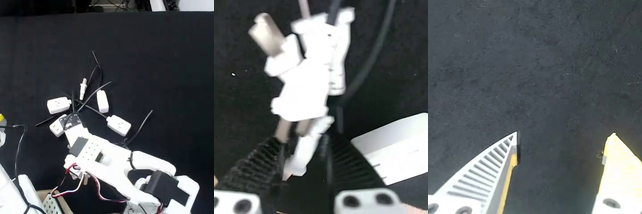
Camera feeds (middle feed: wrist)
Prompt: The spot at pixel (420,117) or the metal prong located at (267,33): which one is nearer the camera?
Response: That would be the metal prong located at (267,33).

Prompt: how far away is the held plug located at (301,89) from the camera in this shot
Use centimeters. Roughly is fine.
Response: It's roughly 9 centimeters from the lens.

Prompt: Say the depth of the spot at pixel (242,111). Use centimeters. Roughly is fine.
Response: Close to 12 centimeters.

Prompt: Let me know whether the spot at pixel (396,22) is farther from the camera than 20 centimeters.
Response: No

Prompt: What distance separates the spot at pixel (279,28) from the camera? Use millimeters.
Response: The depth is 94 millimeters.

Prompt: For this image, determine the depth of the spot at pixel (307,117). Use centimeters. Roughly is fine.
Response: It's roughly 9 centimeters from the lens.

